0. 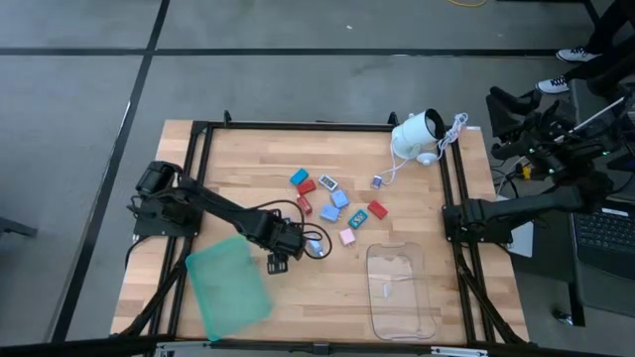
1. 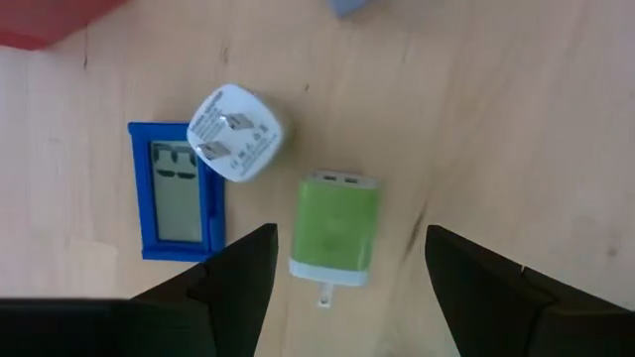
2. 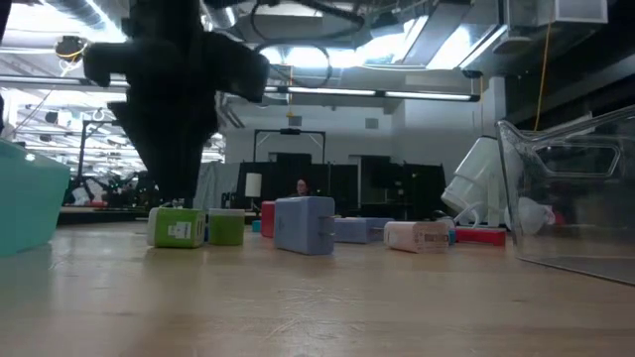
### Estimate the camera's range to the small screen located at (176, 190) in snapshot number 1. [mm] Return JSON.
{"value_mm": 142}

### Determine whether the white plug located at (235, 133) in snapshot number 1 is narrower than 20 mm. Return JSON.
{"value": false}

